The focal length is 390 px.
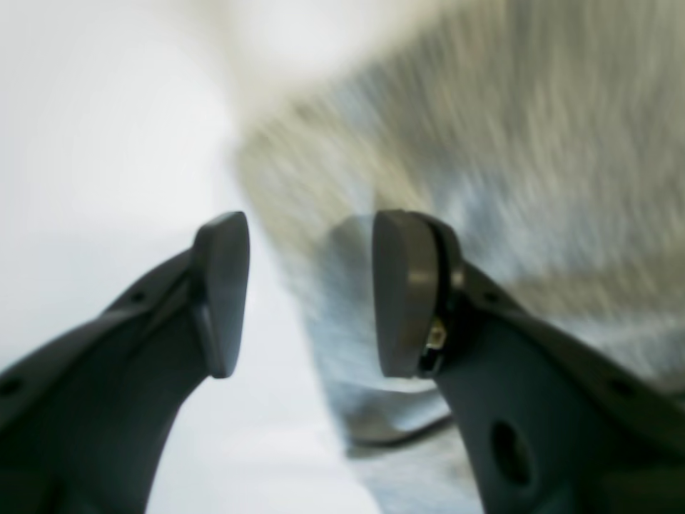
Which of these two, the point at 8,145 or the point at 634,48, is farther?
the point at 8,145

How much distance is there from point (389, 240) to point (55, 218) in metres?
0.19

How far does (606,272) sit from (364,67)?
0.11 m

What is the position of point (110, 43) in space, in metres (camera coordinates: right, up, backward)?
(-0.089, 0.082, -0.144)

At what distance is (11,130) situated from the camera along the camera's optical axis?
0.581 feet

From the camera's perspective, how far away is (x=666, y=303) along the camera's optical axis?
13.5cm

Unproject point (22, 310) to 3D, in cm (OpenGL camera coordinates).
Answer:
(-20.9, -3.5, -24.0)

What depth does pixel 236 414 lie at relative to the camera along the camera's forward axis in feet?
0.73

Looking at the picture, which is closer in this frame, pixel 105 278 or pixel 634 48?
pixel 634 48

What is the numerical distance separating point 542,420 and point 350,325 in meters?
0.11

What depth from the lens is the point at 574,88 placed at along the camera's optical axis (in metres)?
0.12

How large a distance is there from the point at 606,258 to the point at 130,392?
0.15 metres

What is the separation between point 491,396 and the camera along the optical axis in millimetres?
77

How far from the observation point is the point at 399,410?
7.32 inches

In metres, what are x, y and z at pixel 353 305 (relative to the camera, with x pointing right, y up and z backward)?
(0.004, -0.021, -0.169)

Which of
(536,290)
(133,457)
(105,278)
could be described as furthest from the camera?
(105,278)

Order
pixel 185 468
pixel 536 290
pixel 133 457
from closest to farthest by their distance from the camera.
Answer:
pixel 133 457
pixel 536 290
pixel 185 468

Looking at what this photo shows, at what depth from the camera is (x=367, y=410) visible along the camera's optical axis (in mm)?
192

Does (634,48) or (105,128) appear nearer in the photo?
(634,48)

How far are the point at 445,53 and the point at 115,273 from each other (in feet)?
0.60

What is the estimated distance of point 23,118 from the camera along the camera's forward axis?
6.75 inches

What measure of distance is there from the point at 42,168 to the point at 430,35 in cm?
18.6

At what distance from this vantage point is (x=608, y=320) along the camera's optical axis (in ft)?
0.47
